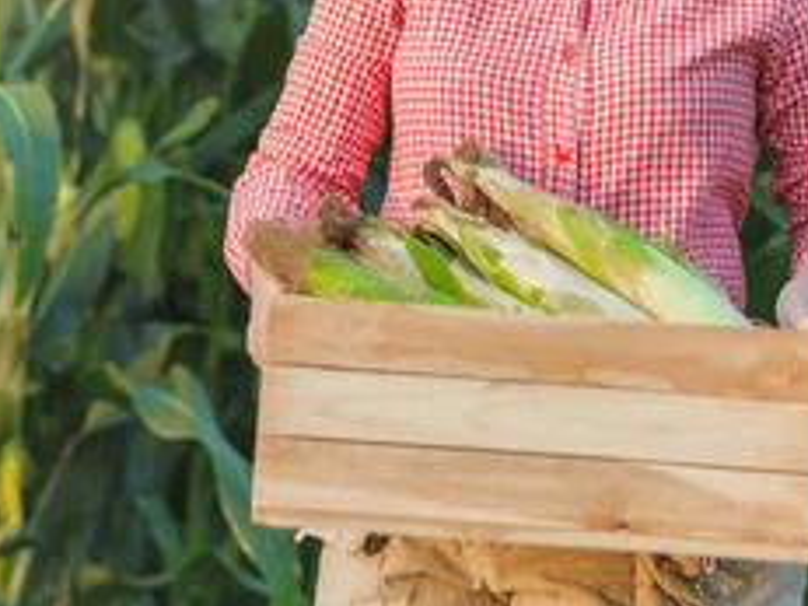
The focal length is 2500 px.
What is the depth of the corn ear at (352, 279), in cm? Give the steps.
Opposite edges: (246, 231), (469, 304)
True span ≈ 17.6 cm
Span in pixels = √((469 − 246)² + (304 − 231)²) = 235 px
Distance = focal length × true span / span in pixels = 2500 × 17.6 / 235 = 187.2 cm
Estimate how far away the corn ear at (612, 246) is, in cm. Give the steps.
Opposite edges: (459, 149), (746, 326)
True span ≈ 25.3 cm
Span in pixels = √((746 − 459)² + (326 − 149)²) = 337 px
Distance = focal length × true span / span in pixels = 2500 × 25.3 / 337 = 187.7 cm
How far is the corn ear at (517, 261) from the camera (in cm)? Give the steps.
Opposite edges: (428, 200), (632, 321)
True span ≈ 18.1 cm
Span in pixels = √((632 − 428)² + (321 − 200)²) = 237 px
Distance = focal length × true span / span in pixels = 2500 × 18.1 / 237 = 190.9 cm
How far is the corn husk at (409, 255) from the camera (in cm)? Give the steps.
Opposite edges: (312, 259), (523, 309)
True span ≈ 16.7 cm
Span in pixels = √((523 − 312)² + (309 − 259)²) = 217 px
Distance = focal length × true span / span in pixels = 2500 × 16.7 / 217 = 192.4 cm
